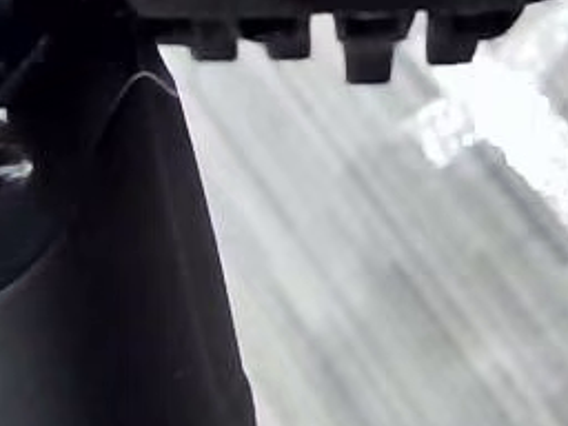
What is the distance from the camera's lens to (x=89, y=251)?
0.06 meters

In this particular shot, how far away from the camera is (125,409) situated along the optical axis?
0.230ft

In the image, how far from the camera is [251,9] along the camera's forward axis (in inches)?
3.21

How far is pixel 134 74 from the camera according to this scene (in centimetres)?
7.4

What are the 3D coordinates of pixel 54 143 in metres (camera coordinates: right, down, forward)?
(-0.021, -0.006, 0.062)

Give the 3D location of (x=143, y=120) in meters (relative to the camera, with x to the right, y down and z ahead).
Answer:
(-0.016, -0.010, 0.073)

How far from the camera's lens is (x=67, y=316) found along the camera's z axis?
64mm

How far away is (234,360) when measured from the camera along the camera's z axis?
3.70 inches

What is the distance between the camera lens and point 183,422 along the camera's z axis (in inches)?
3.10

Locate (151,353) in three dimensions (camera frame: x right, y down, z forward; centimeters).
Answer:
(-1.4, 1.4, 7.3)

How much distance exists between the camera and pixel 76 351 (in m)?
0.07

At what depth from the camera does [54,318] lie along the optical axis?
0.06m
